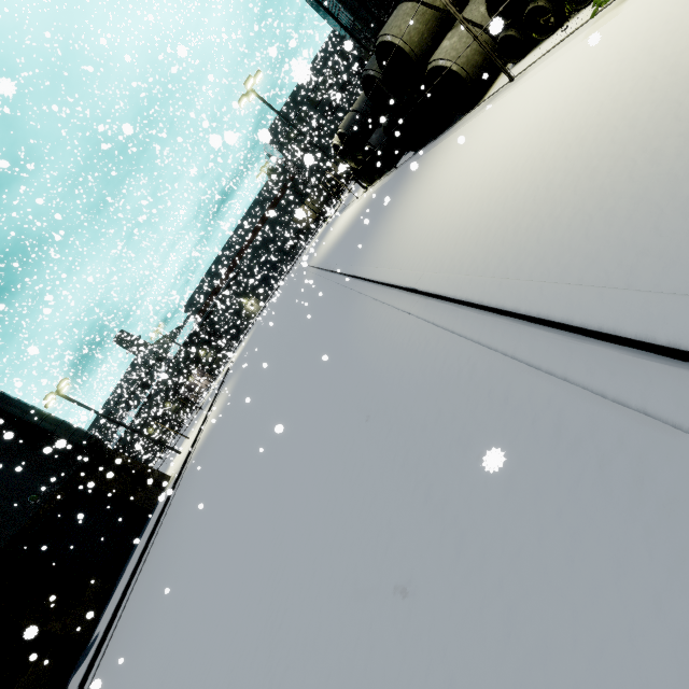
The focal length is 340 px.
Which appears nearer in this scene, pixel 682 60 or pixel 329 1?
pixel 682 60

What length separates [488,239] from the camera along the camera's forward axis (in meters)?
4.86

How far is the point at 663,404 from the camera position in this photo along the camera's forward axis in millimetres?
2135

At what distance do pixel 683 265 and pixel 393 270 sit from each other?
5594 millimetres

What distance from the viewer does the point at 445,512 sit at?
315 cm

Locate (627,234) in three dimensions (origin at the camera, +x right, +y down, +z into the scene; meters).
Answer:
(2.35, -0.92, 2.87)

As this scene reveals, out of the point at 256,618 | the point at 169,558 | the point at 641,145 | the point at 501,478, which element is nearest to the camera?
the point at 501,478

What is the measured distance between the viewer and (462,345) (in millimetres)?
4410

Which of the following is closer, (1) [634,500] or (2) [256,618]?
(1) [634,500]

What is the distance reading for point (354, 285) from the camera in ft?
36.4

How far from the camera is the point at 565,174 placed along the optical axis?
4.16 meters

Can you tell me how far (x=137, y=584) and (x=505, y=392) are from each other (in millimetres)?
16689

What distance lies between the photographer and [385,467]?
14.1 ft

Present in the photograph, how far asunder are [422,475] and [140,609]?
12.2 meters

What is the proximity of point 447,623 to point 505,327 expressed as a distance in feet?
9.01

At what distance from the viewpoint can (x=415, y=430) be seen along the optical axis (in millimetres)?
4223

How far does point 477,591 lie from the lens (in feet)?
8.21

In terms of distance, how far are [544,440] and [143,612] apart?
12844 mm

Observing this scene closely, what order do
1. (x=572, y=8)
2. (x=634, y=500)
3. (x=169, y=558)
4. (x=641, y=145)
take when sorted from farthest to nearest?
(x=169, y=558)
(x=572, y=8)
(x=641, y=145)
(x=634, y=500)

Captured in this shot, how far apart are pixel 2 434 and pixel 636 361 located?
27784 mm

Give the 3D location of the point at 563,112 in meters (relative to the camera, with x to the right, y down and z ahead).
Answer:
(3.29, -3.48, 5.17)

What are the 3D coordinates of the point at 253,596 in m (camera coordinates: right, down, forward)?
(-1.38, 3.83, 5.23)

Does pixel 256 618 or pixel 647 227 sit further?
pixel 256 618
